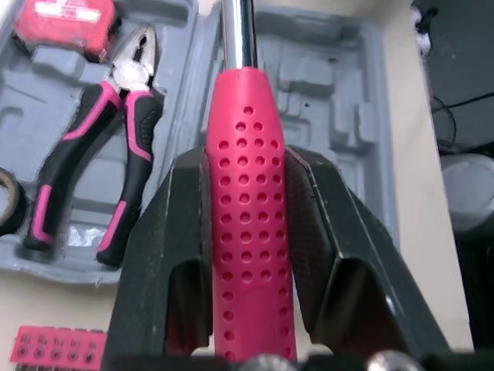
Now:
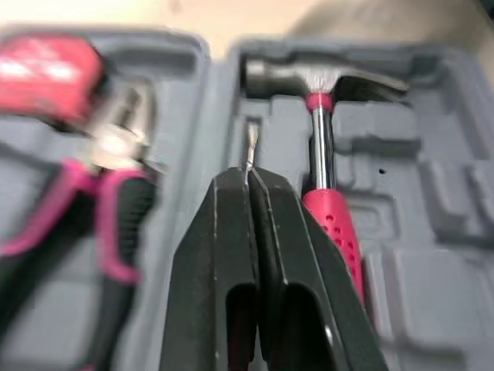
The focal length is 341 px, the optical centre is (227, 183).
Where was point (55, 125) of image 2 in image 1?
[85, 55]
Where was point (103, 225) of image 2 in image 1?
[129, 125]
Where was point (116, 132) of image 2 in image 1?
[131, 64]
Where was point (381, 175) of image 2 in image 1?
[305, 107]
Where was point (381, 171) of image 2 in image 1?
[306, 105]
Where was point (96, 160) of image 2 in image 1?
[118, 83]
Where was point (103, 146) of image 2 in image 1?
[122, 73]
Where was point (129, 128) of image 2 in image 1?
[140, 62]
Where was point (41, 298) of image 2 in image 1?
[89, 168]
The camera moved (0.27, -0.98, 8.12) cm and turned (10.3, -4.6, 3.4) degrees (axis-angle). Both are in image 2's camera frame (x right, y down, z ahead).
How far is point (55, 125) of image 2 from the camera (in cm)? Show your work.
Same point in image 1: (85, 55)
Lens distortion: small
Corrected for the turn = (85, 55) rotated by (-10.3, 4.6, -3.4) degrees = (117, 131)
Shift in x = 117 - 55 = 62 px
Pixels from centre = 117 - 227 = -110 px
Depth = (focal length * move right - pixels from centre * move ahead) / shift = (341 * 0.27 - (-110) * 8.12) / 62 = (92.07 - (-893.2)) / 62 = 985.27 / 62 = 15.9 cm
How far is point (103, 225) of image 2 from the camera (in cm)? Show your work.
Same point in image 1: (129, 125)
Lens distortion: small
Corrected for the turn = (129, 125) rotated by (-10.3, 4.6, -3.4) degrees = (158, 192)
Shift in x = 158 - 103 = 55 px
Pixels from centre = 158 - 227 = -69 px
Depth = (focal length * move right - pixels from centre * move ahead) / shift = (341 * 0.27 - (-69) * 8.12) / 55 = (92.07 - (-560.28)) / 55 = 652.35 / 55 = 11.9 cm
